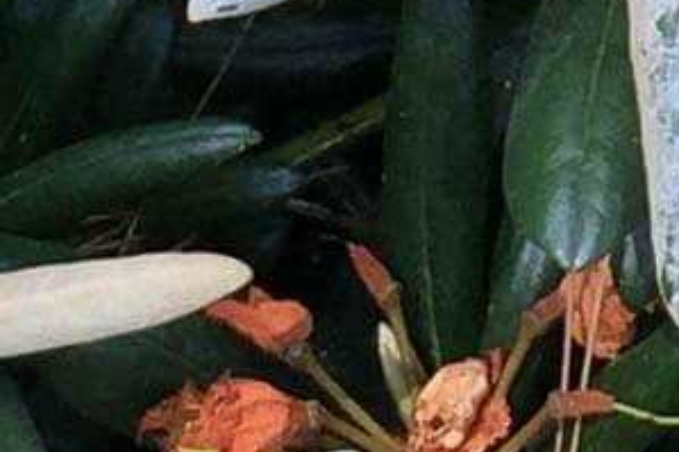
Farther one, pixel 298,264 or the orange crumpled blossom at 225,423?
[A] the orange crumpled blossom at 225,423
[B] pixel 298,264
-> B
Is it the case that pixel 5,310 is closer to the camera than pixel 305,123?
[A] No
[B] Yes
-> B
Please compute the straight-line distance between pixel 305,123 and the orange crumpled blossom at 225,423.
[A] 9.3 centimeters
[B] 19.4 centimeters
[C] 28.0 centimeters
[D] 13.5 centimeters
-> D
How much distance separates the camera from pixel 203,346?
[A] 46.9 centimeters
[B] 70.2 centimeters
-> B
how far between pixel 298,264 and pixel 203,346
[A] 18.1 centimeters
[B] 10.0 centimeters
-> B
